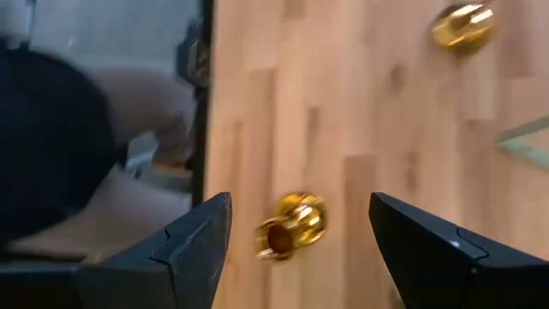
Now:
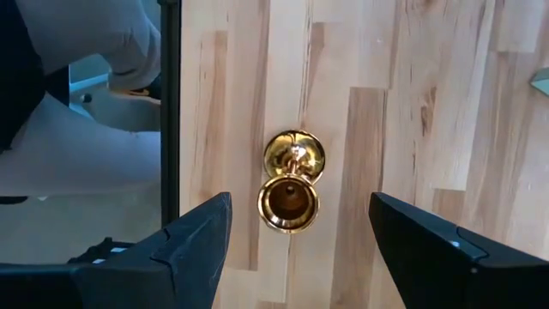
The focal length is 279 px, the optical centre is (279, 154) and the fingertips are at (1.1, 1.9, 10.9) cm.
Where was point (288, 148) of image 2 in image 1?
[292, 209]
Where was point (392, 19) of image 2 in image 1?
[372, 100]
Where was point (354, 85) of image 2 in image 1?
[347, 154]
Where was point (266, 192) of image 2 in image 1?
[264, 230]
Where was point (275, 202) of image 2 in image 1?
[272, 240]
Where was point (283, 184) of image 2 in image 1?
[279, 226]
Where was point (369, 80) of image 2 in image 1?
[359, 149]
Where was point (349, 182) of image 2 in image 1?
[349, 238]
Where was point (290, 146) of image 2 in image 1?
[294, 207]
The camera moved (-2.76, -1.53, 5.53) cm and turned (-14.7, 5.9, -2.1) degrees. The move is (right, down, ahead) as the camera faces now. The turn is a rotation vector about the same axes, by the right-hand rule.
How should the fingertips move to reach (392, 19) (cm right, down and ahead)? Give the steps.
Same point in image 1: (372, 100)
Lens distortion: small
With the camera's turn undone = (372, 100) rotated by (14.7, -5.9, 2.1) degrees = (351, 26)
Shift in x = 351 − 392 = -41 px
Pixels from centre = 351 − 279 = 72 px
Depth = (focal length × move right − pixels from centre × move ahead) ÷ shift = (279 × (-2.76) − 72 × 5.53) ÷ (-41) = (-770.04 − 398.16) ÷ (-41) = -1168.2 ÷ (-41) = 28.5 cm
Right of the camera ≈ 11.6 cm
Down from the camera ≈ -14.0 cm
Offset = (right, down, depth) − fingertips = (11.6, -14.0, 28.5) − (1.1, 1.9, 10.9) = (10.5, -15.9, 17.6) cm
Between the fingers? no
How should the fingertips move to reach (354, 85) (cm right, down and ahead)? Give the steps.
Same point in image 1: (347, 154)
Lens distortion: small
With the camera's turn undone = (347, 154) rotated by (14.7, -5.9, 2.1) degrees = (320, 84)
Shift in x = 320 − 354 = -34 px
Pixels from centre = 320 − 279 = 41 px
Depth = (focal length × move right − pixels from centre × move ahead) ÷ shift = (279 × (-2.76) − 41 × 5.53) ÷ (-34) = (-770.04 − 226.73) ÷ (-34) = -996.77 ÷ (-34) = 29.3 cm
Right of the camera = (x − centre x) × depth ÷ focal length = (354 − 279) × 29.3 ÷ 279 = 7.9 cm
Down from the camera = (y − centre y) × depth ÷ focal length = (85 − 154) × 29.3 ÷ 279 = -7.2 cm
Offset = (right, down, depth) − fingertips = (7.9, -7.2, 29.3) − (1.1, 1.9, 10.9) = (6.8, -9.1, 18.4) cm
Between the fingers? no
